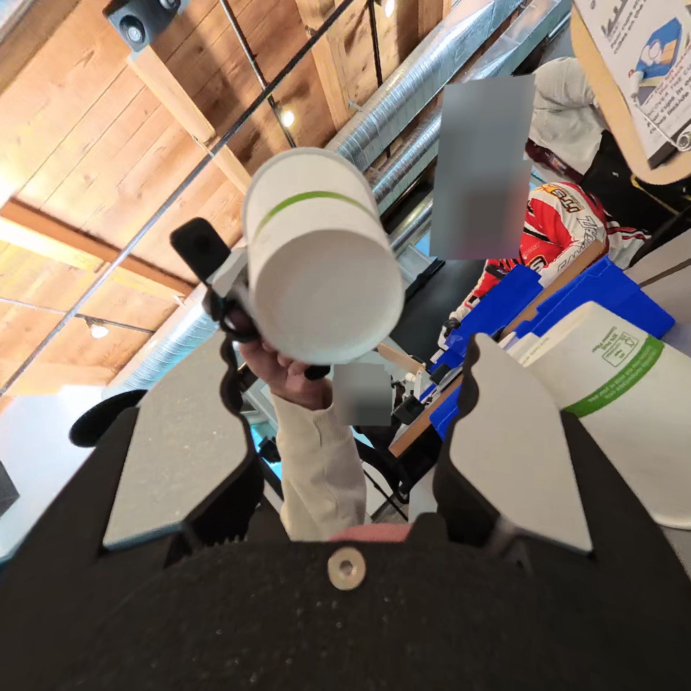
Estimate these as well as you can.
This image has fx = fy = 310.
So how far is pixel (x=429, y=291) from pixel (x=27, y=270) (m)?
It's about 3.921 meters.
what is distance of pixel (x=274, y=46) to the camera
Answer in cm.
251.2 centimeters from the camera.
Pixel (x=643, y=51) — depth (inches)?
I'd say 10.6 inches.
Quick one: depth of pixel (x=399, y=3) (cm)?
Maybe 295.9 centimeters.
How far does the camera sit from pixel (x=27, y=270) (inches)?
That's 91.7 inches.
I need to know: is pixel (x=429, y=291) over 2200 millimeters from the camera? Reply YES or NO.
YES
